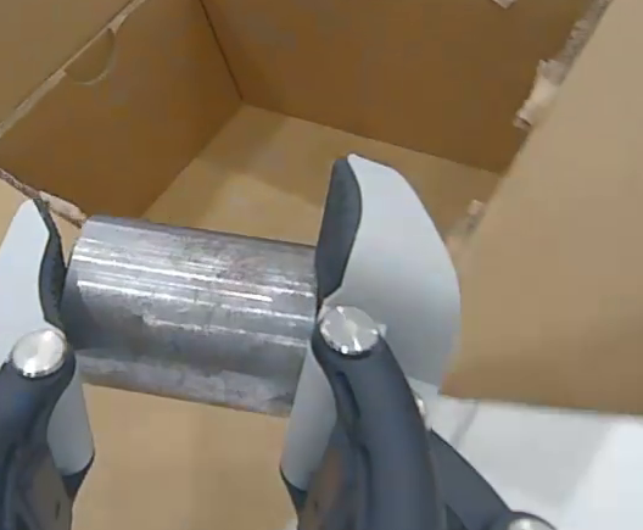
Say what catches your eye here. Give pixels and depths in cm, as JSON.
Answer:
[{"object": "dull grey metal cylinder", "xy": [185, 316], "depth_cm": 11.1}]

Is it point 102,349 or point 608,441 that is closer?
point 102,349

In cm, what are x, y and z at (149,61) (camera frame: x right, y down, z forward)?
(-13.6, -15.3, 43.8)

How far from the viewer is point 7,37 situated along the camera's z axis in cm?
35.7

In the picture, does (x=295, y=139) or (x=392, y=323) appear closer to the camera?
(x=392, y=323)

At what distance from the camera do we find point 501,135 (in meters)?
0.394

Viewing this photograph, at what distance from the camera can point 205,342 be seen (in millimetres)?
112

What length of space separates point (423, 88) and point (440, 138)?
0.048 metres

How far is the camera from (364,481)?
7.5 cm

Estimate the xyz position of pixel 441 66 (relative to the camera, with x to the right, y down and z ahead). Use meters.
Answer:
(0.073, -0.118, 0.371)

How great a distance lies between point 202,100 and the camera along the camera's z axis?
1.616 ft

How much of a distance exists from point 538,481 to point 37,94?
15.05 inches

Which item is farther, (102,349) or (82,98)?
(82,98)

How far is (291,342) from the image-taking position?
11.4 centimetres

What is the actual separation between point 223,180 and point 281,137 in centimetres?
6.3

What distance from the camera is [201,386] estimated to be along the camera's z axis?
0.118 metres

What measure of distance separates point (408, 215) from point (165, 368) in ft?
0.178

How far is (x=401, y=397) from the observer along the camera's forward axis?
0.272ft
